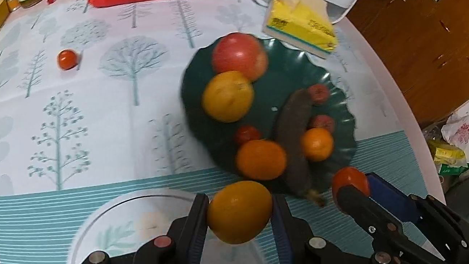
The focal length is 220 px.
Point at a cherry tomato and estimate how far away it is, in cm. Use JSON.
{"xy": [246, 133], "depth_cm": 23.0}
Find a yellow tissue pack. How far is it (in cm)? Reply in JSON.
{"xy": [296, 17], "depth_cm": 33.0}
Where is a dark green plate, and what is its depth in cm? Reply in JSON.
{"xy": [290, 71], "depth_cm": 32.5}
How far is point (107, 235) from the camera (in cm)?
17.1
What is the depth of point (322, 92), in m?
0.292
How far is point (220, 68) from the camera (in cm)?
24.7
